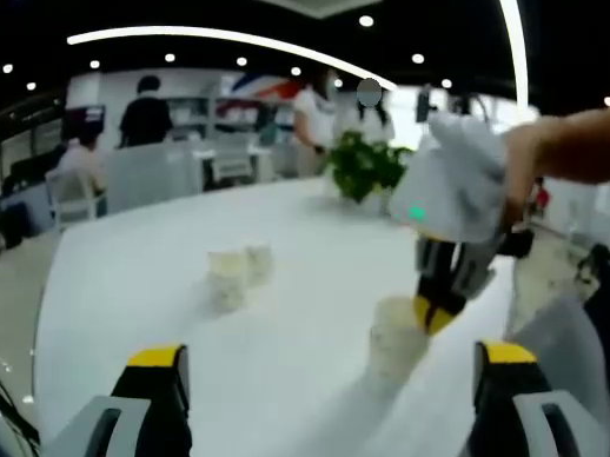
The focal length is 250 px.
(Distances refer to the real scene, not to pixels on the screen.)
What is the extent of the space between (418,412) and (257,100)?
243.69 inches

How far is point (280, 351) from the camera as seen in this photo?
1.085ft

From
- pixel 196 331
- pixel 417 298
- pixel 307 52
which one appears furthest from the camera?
pixel 307 52

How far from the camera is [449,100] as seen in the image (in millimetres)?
4586

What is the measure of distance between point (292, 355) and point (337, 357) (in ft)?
0.211

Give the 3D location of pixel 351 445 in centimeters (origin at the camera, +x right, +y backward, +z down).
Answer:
(4.6, -19.4, 23.6)

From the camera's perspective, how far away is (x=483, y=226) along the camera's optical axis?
11.6 centimetres

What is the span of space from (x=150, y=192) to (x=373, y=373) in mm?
1089

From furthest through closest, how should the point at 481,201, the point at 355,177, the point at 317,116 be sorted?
the point at 317,116 → the point at 355,177 → the point at 481,201

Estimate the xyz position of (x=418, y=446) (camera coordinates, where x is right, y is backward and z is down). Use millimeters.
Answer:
(124, -181, 247)

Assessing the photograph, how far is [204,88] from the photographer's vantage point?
450.7 centimetres

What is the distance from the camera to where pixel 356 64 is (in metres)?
4.822

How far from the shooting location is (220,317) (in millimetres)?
388

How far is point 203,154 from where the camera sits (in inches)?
106.02

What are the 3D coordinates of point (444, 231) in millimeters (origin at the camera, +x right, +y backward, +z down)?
(76, -122, 1)

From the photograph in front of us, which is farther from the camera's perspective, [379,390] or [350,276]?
[350,276]

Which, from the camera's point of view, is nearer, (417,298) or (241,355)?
(417,298)

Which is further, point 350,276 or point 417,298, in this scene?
point 350,276

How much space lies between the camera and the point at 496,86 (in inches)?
144.66

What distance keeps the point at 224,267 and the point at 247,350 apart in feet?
0.457

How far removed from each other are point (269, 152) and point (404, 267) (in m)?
2.751

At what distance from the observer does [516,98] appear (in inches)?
133.88

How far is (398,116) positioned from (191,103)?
4.897 metres
